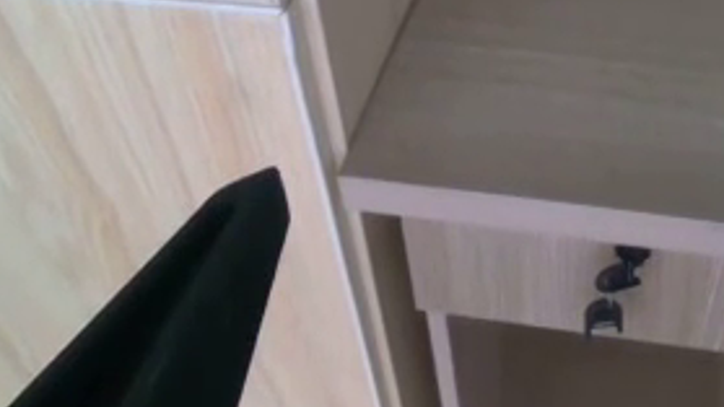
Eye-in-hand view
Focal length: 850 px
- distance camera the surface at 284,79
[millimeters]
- 463 millimeters
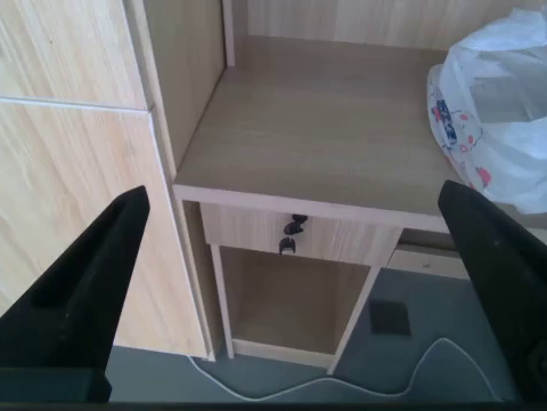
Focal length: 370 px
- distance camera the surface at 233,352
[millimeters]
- 1001 millimeters
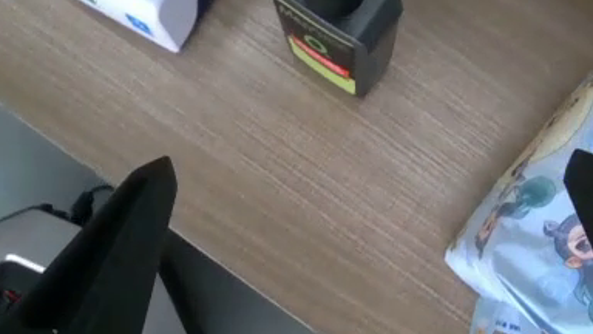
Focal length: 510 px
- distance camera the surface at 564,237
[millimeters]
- 222 millimeters
